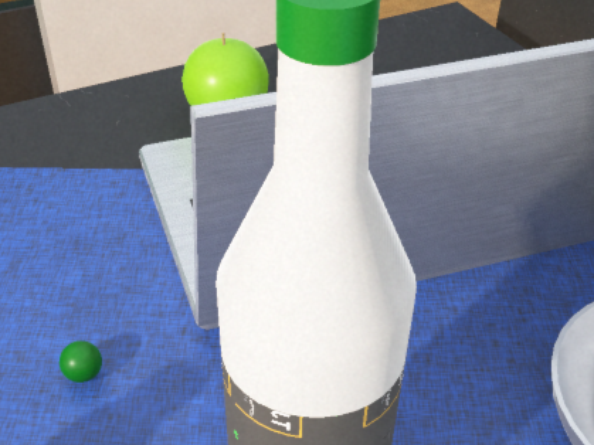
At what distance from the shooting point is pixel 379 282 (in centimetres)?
28.4

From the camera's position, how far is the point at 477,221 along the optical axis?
1.775ft

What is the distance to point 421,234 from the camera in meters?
0.531

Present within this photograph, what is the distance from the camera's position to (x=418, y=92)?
420mm

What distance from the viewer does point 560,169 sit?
522 mm

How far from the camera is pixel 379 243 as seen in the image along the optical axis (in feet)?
0.927

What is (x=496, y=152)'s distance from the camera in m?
0.484
